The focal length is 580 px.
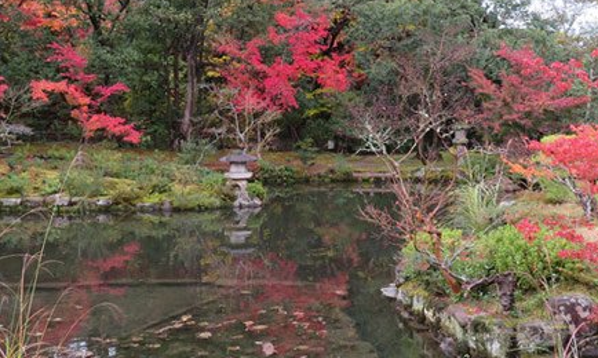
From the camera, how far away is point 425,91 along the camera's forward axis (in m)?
14.7

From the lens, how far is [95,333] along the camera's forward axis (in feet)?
17.5

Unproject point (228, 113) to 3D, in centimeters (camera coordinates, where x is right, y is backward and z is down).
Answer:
(-205, -1686, -192)

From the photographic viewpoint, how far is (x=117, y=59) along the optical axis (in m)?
15.7

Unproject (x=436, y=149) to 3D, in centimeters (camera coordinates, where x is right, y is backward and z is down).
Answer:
(420, -1732, -91)

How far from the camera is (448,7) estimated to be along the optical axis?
15881mm

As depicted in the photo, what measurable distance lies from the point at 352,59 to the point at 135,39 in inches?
249

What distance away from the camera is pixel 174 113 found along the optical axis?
18014 millimetres

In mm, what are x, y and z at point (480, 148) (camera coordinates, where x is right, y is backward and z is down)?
(4472, -13879, -766)

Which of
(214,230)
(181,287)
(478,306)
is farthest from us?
(214,230)

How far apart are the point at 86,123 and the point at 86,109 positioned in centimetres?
41

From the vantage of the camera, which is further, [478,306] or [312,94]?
[312,94]

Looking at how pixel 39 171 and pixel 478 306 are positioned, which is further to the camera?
pixel 39 171

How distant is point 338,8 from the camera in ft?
56.9

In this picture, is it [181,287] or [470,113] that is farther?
[470,113]

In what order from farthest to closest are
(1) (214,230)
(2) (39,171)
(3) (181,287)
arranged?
1. (2) (39,171)
2. (1) (214,230)
3. (3) (181,287)

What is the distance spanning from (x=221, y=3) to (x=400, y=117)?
5835 mm

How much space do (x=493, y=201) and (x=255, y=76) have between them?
976 cm

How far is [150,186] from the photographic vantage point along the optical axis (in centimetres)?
1232

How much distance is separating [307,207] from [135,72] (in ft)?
23.6

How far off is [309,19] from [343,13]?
3152 mm

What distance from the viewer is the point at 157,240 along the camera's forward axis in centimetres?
934

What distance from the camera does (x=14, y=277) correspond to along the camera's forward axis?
707 cm
